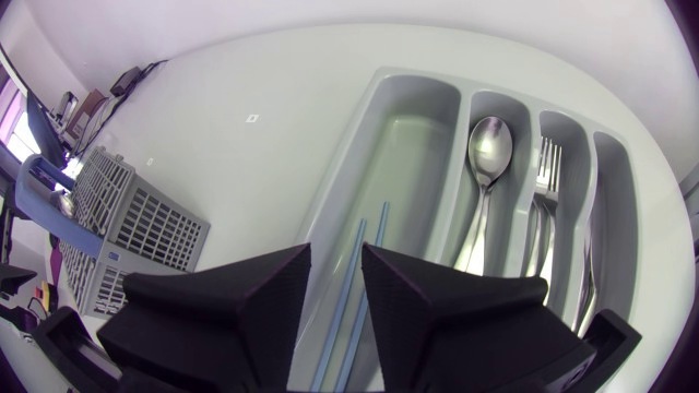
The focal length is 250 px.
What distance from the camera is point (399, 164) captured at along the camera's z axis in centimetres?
22.8

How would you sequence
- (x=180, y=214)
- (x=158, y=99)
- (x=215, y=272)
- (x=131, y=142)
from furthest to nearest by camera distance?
(x=158, y=99) → (x=131, y=142) → (x=180, y=214) → (x=215, y=272)

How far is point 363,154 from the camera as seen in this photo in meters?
0.211

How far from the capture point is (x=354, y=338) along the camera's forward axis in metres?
0.163

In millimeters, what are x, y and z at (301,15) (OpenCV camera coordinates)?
(-78, -354, 431)

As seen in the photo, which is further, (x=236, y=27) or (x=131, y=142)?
(x=236, y=27)

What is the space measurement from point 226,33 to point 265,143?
1.542 ft

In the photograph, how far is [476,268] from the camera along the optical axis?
0.163m

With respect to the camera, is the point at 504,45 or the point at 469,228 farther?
the point at 504,45

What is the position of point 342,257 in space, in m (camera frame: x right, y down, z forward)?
(0.003, 0.060, 0.199)

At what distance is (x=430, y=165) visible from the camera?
0.218 metres

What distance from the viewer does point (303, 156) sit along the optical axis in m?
0.265

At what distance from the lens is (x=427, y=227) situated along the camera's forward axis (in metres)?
0.190

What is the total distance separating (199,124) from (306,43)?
0.236 meters

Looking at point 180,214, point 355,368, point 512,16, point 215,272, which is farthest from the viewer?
point 512,16

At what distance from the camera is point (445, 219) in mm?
142

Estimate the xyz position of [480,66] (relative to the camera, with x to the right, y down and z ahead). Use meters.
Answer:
(0.192, -0.161, 0.271)

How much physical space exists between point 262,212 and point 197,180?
0.127m

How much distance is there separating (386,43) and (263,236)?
1.068 ft

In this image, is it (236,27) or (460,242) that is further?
(236,27)

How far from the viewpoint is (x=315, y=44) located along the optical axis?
38.4 centimetres

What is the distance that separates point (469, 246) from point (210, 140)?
1.147 feet

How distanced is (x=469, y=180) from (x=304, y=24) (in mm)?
461
